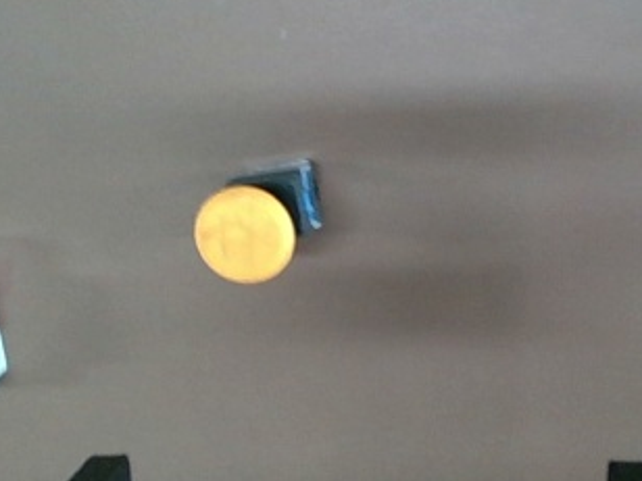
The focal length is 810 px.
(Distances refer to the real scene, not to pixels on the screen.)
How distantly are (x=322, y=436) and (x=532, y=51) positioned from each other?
0.739ft

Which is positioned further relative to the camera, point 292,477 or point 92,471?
point 292,477

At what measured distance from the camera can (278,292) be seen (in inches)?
16.31

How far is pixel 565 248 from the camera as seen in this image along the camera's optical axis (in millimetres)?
385

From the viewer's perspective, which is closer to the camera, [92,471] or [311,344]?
[92,471]

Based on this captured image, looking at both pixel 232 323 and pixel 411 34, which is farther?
pixel 232 323

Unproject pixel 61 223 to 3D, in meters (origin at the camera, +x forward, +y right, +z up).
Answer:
(0.421, -0.127, 0.009)

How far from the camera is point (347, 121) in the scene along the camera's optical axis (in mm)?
384

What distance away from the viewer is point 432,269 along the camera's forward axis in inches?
15.70

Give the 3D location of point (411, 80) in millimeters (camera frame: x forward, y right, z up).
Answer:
(374, 43, 76)

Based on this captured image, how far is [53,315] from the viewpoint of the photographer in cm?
43.6

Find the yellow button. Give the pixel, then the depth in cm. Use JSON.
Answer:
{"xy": [249, 234], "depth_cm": 32.6}

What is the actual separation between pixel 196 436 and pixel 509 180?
0.213 metres

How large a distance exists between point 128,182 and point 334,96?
4.36 inches

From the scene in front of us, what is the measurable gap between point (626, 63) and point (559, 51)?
0.104 feet

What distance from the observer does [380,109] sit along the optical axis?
0.380m

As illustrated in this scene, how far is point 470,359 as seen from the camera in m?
0.409

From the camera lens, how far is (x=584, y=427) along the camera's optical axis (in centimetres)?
41.1
